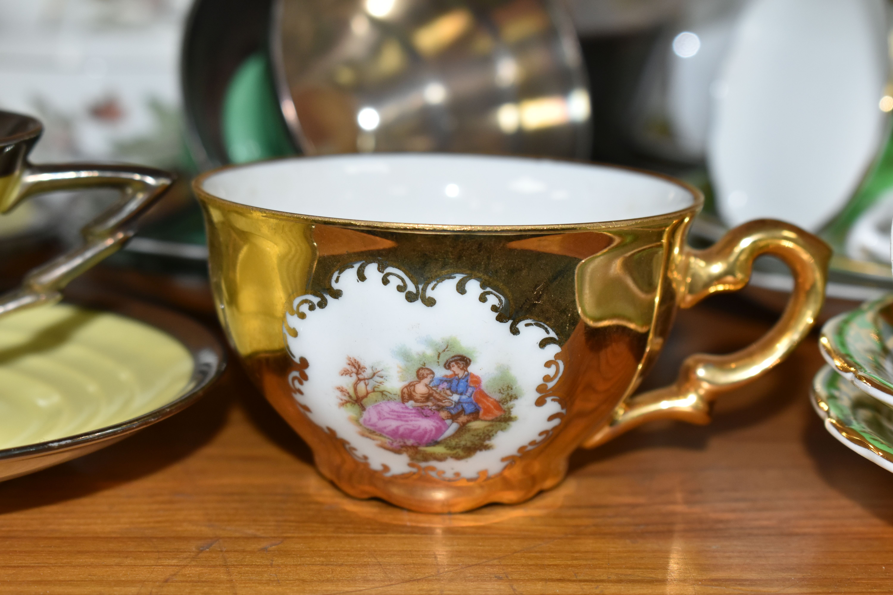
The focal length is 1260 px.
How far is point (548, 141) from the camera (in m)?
0.306
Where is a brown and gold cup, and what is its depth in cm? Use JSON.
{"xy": [475, 310], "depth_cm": 18.7}
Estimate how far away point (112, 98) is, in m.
0.316
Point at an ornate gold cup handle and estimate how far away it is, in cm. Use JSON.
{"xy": [751, 359], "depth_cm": 21.2}
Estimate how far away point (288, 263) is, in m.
0.193
